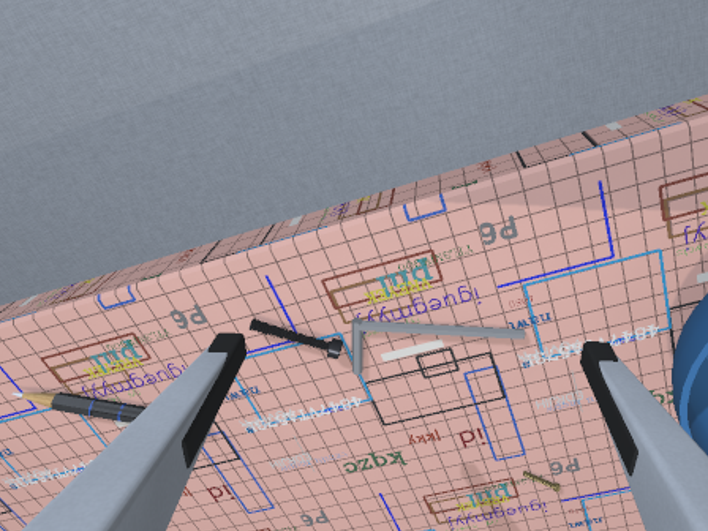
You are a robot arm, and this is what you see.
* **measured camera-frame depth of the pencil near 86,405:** 0.292 metres.
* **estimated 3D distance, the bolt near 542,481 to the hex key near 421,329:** 0.124 metres.
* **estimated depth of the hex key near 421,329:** 0.246 metres.
